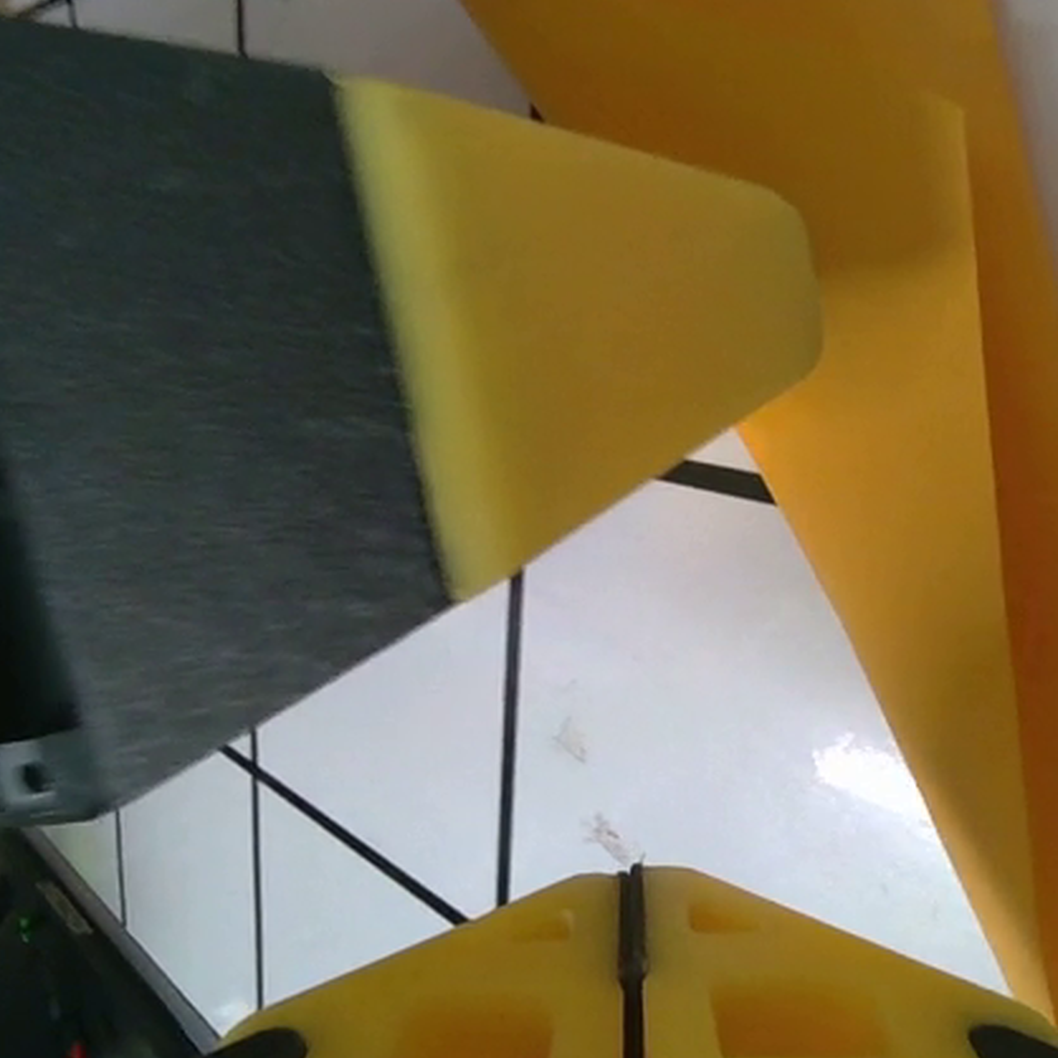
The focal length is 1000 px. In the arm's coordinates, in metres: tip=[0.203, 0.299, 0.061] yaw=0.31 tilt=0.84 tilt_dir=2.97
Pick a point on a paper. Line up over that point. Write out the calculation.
Paper: pixel (942, 497)
Spot straight below the gripper: (906, 786)
Error right in the image: about 0.007 m
Error up in the image: about 0.038 m
Image right, in the arm's axes = (cos(yaw), sin(yaw)) = (cos(0.31), sin(0.31)) = (0.952, 0.305)
Image up, in the arm's axes = (-sin(yaw), cos(yaw)) = (-0.305, 0.952)
Move = error right * image right + error up * image up = 0.007 * (0.952, 0.305) + 0.038 * (-0.305, 0.952) = (-0.005, 0.038) m
Target = tip + move = (0.203, 0.299) + (-0.005, 0.038) = (0.198, 0.337) m
Length of the move = sqrt((-0.005)^2 + 0.038^2) = 0.038 m
Lined up to begin with (within 0.02 m)? 0.038 >= 0.02, so no
